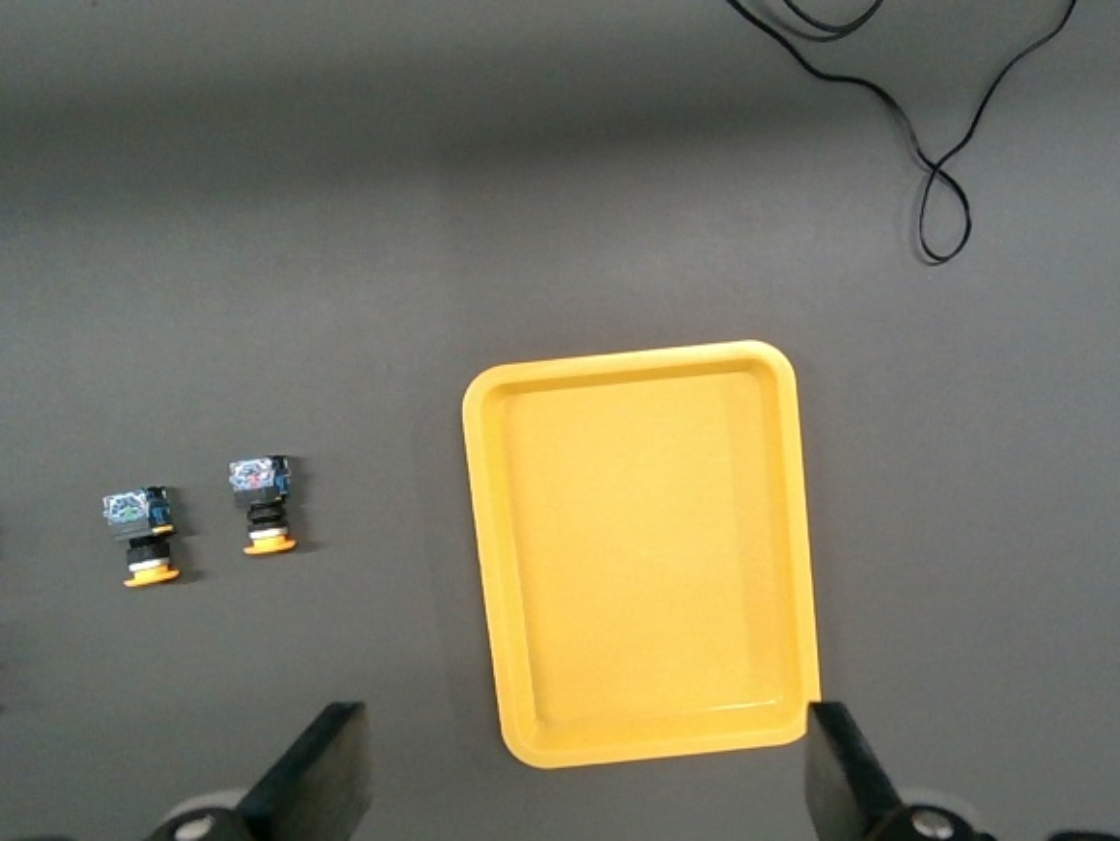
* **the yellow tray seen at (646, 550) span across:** 10.5 in
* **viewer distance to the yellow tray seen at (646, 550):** 24.8 in
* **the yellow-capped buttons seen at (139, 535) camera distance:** 23.9 in
